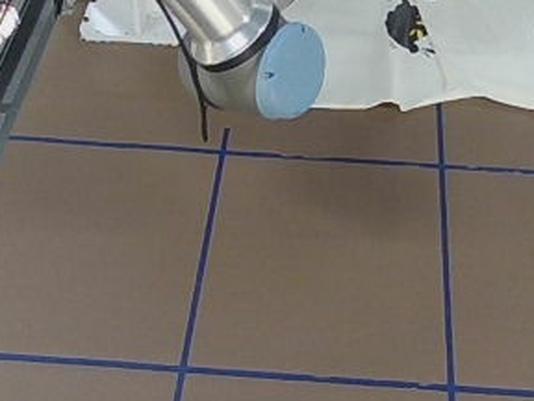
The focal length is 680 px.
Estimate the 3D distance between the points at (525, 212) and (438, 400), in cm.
37.2
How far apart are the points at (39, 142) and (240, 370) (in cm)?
58.0
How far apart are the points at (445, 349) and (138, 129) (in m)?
0.68
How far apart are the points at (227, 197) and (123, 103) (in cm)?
30.5
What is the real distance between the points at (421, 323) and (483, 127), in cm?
42.2
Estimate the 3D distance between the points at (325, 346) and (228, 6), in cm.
53.9
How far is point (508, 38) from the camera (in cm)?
141.6
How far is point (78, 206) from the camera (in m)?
1.19
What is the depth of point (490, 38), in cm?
141.4
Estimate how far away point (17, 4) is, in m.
2.54
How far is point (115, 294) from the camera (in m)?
1.09
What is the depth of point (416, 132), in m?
1.28
